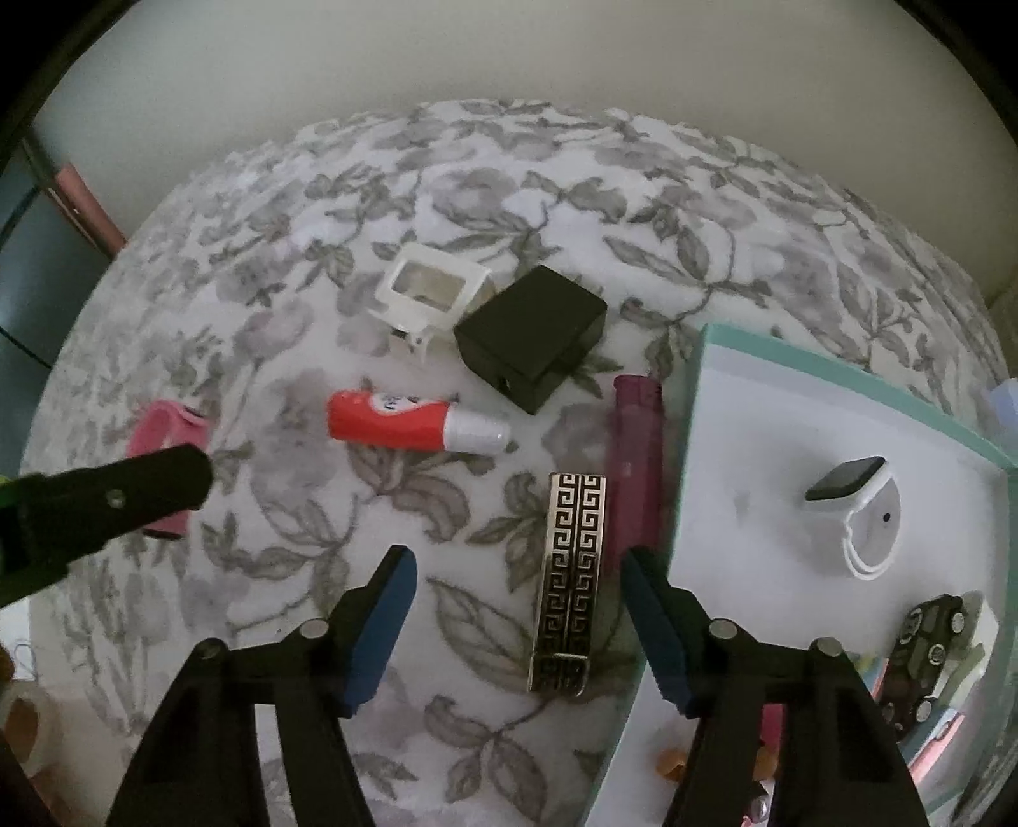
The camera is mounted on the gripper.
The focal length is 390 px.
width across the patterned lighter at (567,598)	0.02 m
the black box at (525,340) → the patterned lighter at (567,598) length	0.09 m
